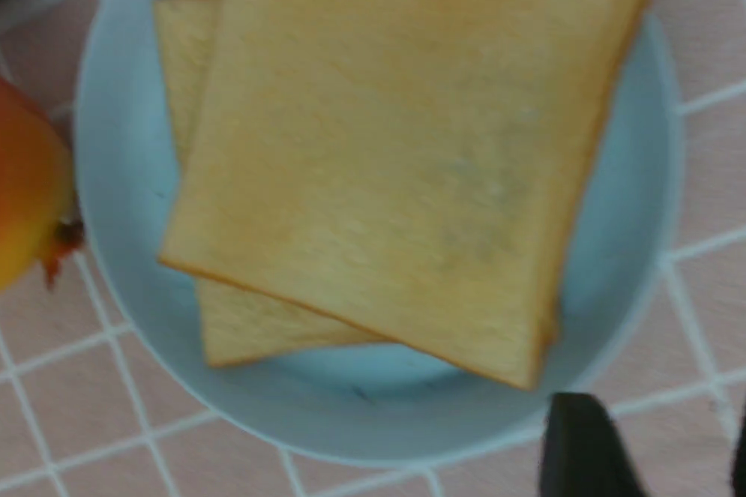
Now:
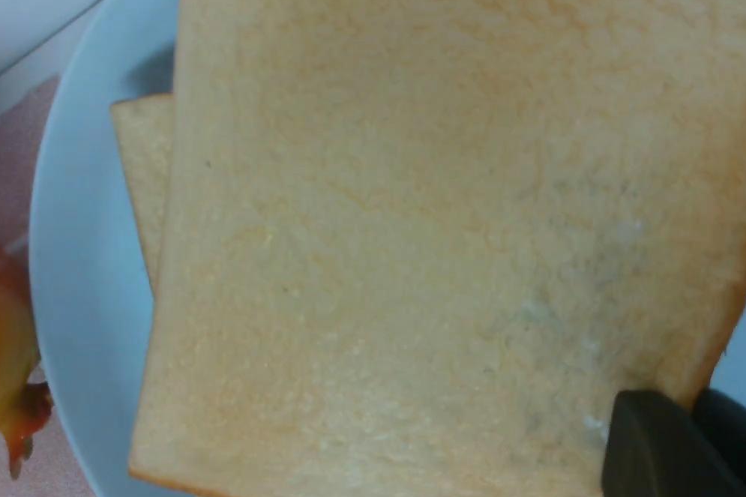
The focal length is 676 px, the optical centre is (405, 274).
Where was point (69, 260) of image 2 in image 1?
[106, 121]
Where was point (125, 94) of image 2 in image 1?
out of view
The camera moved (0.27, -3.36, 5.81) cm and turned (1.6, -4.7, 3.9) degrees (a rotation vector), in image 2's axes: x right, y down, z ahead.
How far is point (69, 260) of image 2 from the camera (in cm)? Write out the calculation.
Same point in image 1: (106, 121)
Lens distortion: small
Without the rotation = (106, 121) rotated by (-1.6, 4.7, -3.9) degrees = (163, 163)
Shift in y = 163 - 260 = -97 px
Pixels from centre = 163 - 274 = -111 px
Depth = (focal length * move down - pixels from centre * move ahead) / shift = (676 * (-3.36) - (-111) * 5.81) / (-97) = (-2271.36 - (-644.91)) / (-97) = -1626.45 / (-97) = 16.8 cm
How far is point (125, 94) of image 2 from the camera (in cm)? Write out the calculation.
Same point in image 1: out of view, so can't triangulate
Depth by eye ~ 16.8 cm
